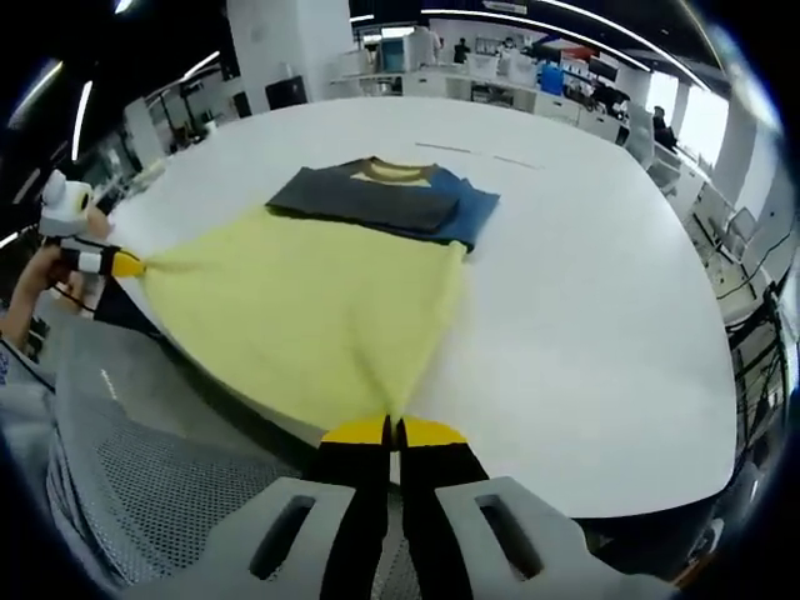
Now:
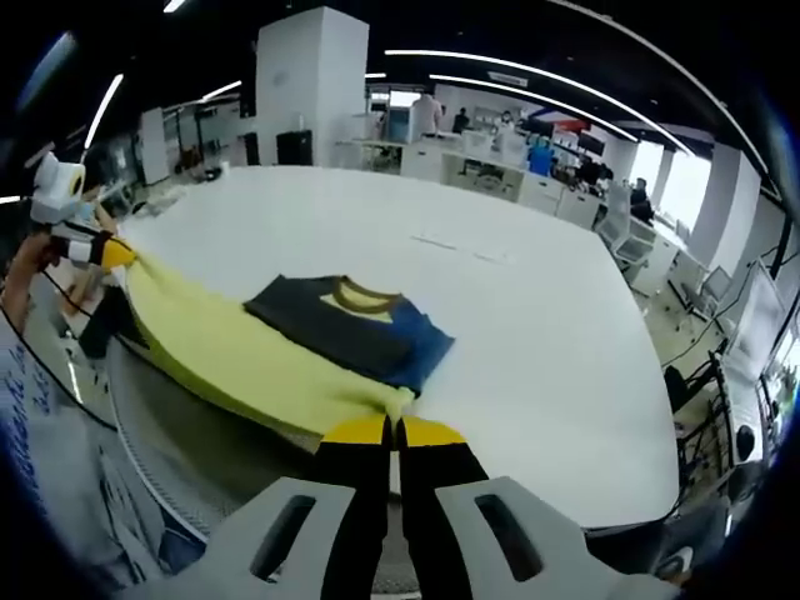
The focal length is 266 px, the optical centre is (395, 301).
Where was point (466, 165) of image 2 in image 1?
[473, 93]
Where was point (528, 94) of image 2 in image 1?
[529, 22]
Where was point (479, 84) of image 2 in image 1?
[475, 14]
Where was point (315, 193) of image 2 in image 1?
[306, 123]
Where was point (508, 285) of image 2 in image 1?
[542, 188]
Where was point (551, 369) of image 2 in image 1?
[613, 289]
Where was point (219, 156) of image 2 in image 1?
[209, 122]
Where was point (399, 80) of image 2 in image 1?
[389, 19]
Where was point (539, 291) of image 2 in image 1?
[579, 197]
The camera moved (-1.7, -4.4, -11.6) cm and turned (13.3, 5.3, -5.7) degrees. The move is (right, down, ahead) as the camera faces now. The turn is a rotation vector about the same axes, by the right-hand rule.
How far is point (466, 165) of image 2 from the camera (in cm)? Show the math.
Match in image 1: (473, 93)
Lens distortion: too large to triangulate
Estimated depth ~ 431.3 cm
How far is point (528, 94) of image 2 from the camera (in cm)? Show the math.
Match in image 1: (529, 22)
Lens distortion: too large to triangulate
Estimated depth ~ 392.2 cm
